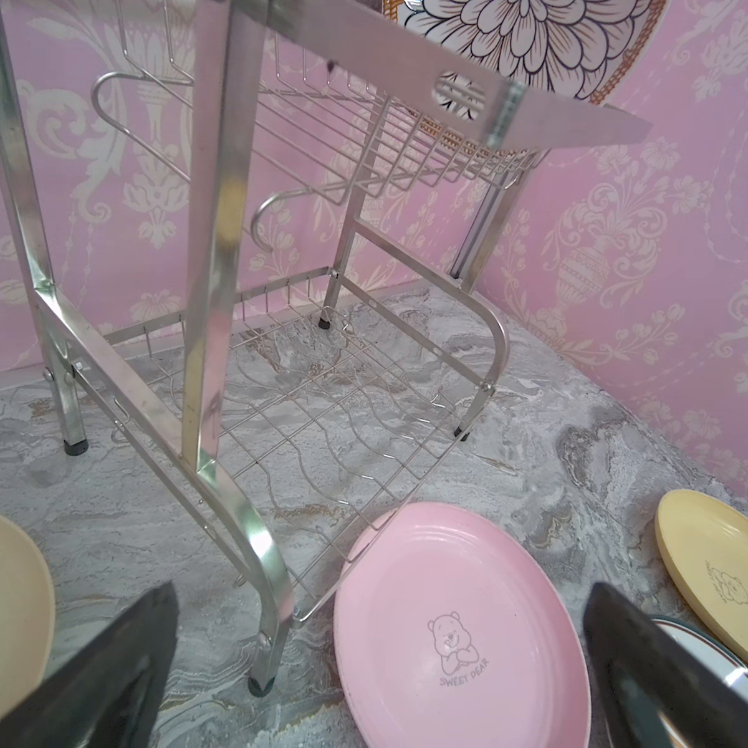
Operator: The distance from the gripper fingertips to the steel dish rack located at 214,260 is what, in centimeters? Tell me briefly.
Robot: The separation between the fingertips and the steel dish rack located at 214,260 measures 10.9 cm.
